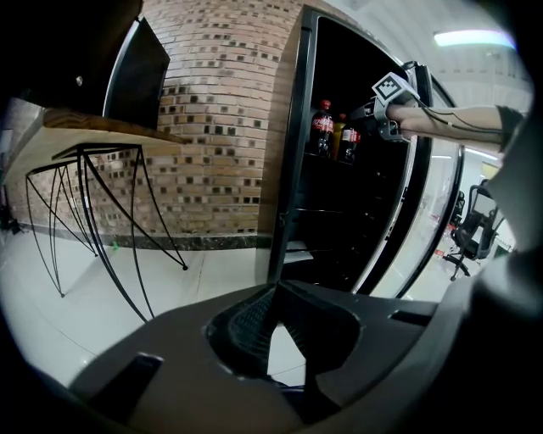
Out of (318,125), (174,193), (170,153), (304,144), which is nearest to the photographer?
(304,144)

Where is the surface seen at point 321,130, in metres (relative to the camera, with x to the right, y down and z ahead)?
(0.124, -0.224, 0.283)

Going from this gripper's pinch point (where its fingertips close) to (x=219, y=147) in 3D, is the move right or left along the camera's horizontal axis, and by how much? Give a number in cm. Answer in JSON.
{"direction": "left", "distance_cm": 33.2}

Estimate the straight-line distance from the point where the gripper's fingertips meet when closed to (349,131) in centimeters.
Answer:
42.8

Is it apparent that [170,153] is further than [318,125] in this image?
Yes

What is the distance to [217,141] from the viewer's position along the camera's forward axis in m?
0.663

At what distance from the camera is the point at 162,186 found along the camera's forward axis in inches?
25.98

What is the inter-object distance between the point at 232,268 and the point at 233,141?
0.803m

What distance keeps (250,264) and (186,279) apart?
424mm

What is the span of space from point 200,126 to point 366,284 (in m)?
1.113

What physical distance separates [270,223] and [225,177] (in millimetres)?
608

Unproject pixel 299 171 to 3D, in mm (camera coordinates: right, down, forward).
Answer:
(48, -81, 221)

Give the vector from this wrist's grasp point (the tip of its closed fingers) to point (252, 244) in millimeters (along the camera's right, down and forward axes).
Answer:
(-167, 164, 849)

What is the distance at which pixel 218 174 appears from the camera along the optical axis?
0.740 metres

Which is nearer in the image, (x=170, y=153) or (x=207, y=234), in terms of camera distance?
(x=170, y=153)

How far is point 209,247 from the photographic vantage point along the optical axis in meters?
0.878

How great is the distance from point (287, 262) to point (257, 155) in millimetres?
652

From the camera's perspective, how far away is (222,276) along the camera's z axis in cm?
71.3

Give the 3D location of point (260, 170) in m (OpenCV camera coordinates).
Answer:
(-0.086, -0.299, 0.808)

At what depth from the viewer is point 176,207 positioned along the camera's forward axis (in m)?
0.735

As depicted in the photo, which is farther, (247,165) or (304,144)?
(247,165)

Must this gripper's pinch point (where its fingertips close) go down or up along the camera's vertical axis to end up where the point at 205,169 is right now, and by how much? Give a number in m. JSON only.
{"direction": "up", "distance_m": 0.344}

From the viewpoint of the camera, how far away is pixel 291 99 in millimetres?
169

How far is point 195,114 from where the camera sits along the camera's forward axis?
56.0 cm

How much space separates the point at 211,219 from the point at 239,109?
73.0 centimetres

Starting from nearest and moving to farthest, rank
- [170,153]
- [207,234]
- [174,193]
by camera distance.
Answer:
[170,153] < [174,193] < [207,234]

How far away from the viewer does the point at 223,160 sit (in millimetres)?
719
